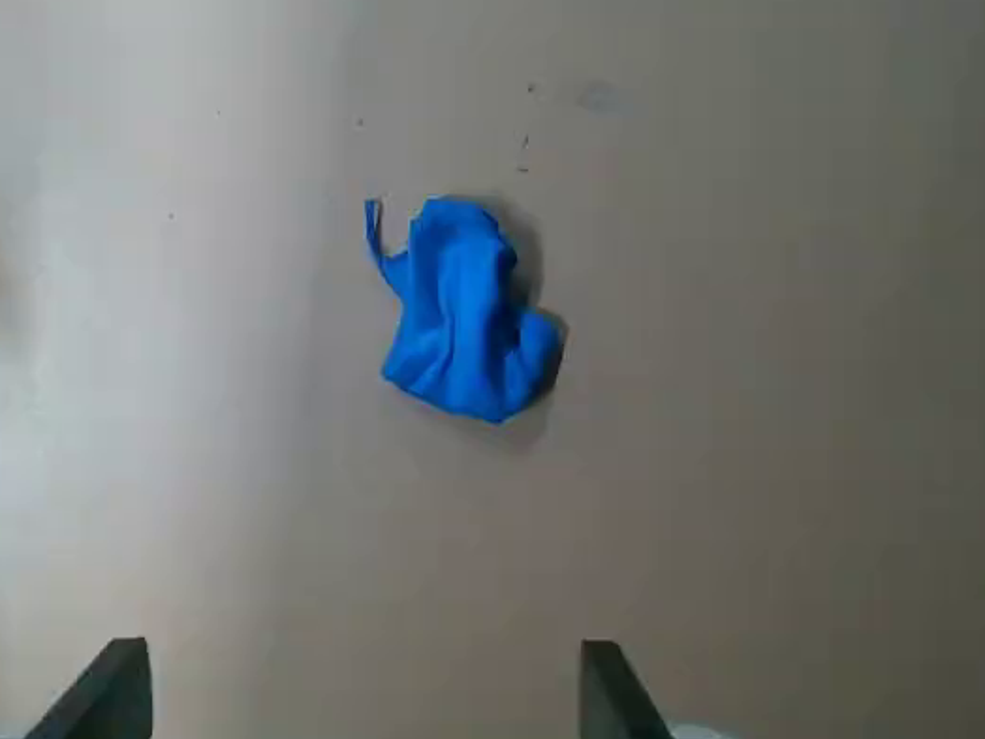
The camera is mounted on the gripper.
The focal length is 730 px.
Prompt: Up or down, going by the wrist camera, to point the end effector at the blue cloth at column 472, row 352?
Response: up

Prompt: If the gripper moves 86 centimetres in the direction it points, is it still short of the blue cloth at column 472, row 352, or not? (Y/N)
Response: N

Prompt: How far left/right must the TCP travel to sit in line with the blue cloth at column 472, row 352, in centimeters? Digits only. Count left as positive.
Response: -5.1

